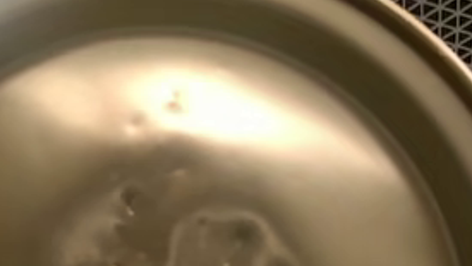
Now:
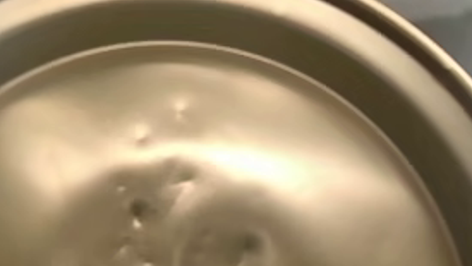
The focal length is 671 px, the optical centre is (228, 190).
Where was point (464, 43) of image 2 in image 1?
out of view
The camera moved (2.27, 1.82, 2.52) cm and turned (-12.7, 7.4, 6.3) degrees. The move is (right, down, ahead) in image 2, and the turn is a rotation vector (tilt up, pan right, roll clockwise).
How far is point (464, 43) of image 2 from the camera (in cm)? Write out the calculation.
In image 1: out of view, so can't triangulate
Depth ≈ 176.5 cm
